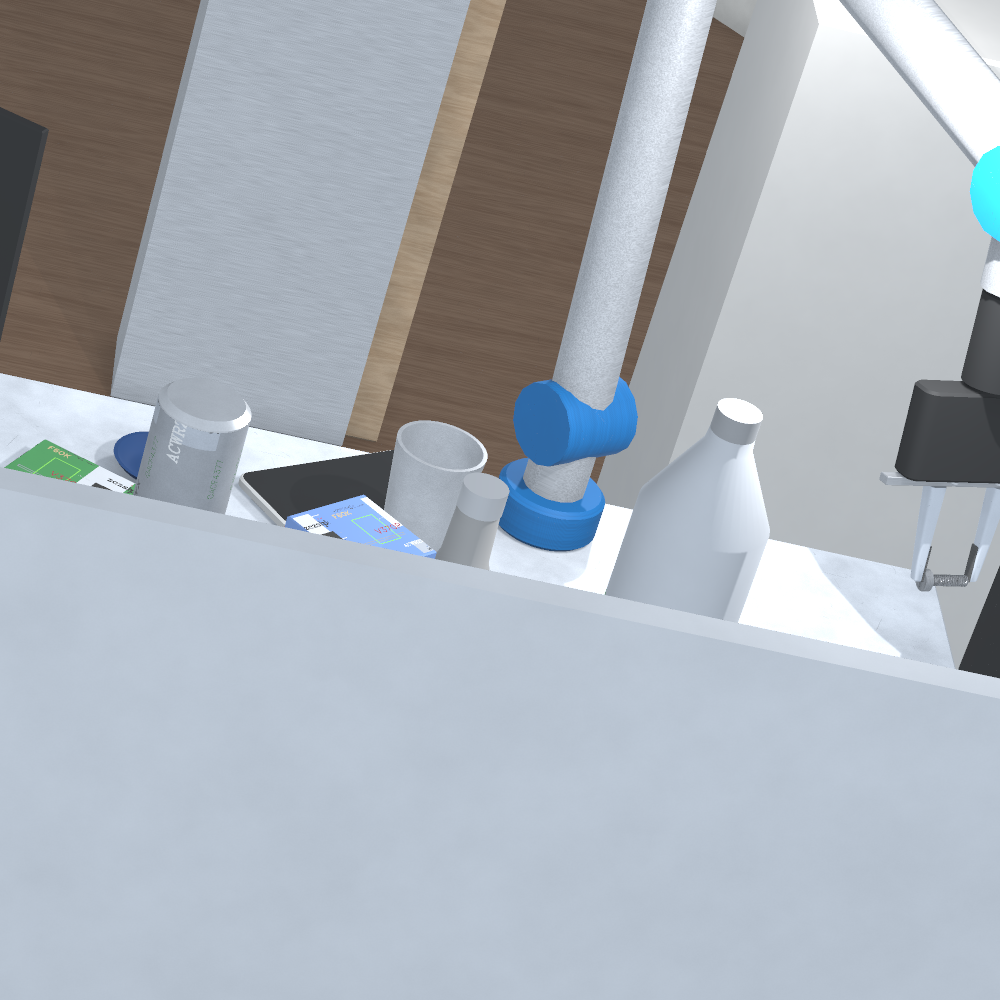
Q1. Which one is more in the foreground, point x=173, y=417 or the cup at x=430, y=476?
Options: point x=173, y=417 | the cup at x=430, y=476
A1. point x=173, y=417

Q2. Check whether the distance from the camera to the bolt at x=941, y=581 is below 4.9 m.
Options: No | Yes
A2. Yes

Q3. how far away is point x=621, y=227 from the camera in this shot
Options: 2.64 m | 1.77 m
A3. 2.64 m

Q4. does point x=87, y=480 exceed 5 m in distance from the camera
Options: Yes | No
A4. No

